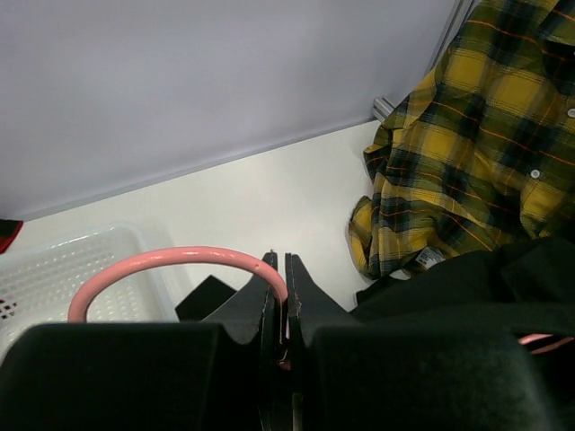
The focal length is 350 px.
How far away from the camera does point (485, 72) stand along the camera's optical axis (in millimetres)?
544

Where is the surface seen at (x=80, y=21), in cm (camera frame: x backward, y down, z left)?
(-43.2, -24.7, 26.0)

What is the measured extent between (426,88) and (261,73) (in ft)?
0.976

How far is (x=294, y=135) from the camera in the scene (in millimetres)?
782

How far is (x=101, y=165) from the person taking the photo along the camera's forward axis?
61.1 cm

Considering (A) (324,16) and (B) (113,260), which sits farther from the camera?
(A) (324,16)

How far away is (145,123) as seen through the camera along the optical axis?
1.931 ft

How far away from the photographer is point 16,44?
42.2 centimetres

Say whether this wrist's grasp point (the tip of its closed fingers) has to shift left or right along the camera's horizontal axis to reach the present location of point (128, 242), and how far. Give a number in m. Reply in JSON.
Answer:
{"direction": "left", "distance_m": 0.224}

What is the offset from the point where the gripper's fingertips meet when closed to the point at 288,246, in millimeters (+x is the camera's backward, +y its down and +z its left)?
(-461, 29, -2)

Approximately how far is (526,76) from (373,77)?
0.326 m

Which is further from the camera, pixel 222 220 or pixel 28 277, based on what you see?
pixel 222 220

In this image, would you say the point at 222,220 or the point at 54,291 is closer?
the point at 54,291

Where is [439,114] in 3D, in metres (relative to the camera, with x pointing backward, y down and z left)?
(-0.637, -0.191, -0.276)

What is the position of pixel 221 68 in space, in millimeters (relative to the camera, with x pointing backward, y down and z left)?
(-574, -247, 111)

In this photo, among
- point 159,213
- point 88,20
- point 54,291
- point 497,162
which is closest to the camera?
point 88,20

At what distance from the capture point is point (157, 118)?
59.1cm

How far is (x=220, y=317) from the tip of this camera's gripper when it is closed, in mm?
69

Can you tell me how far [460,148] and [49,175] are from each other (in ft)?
2.355

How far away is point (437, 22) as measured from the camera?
71.6 cm

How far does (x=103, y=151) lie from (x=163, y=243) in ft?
0.616

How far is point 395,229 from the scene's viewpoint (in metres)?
0.580

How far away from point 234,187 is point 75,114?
0.941 feet

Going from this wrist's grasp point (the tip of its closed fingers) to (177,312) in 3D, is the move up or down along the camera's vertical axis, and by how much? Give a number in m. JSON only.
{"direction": "down", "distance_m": 0.120}

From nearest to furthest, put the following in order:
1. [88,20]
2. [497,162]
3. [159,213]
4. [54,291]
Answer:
[88,20]
[54,291]
[497,162]
[159,213]

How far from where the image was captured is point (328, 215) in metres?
0.658

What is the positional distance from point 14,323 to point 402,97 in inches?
34.94
